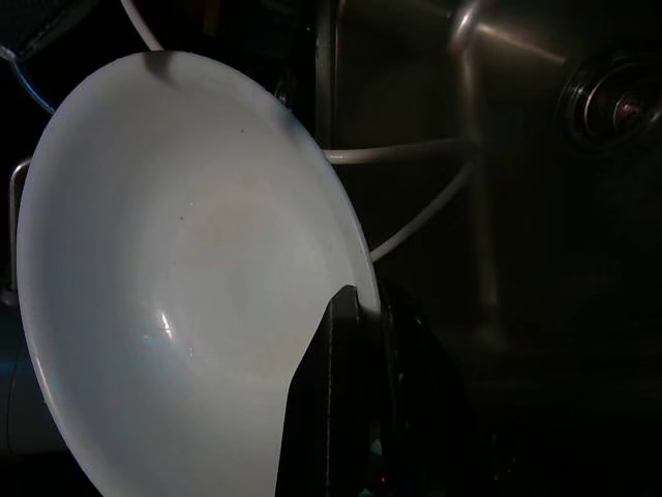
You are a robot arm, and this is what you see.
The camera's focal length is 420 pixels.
**Question:** Please compare the spot at [127, 152] and the spot at [185, 276] and say which is nearer to the camera. Answer in a sentence.
**Answer:** The spot at [127, 152] is nearer the lens.

**Question:** Find the distance between the spot at [411, 21] and the camera. Answer in a sentence.
**Answer:** The camera is 0.472 m from the spot at [411, 21].

**Question:** what depth is the spot at [243, 366] at
Tell me briefly.
**Answer:** Approximately 0.153 m.

**Question:** what is distance of the spot at [241, 87] to the camera
Answer in a sentence.
**Answer:** It's about 0.091 m away.

**Question:** Depth reading at the spot at [59, 295]? Answer in a sentence.
**Answer:** It's 0.158 m away.

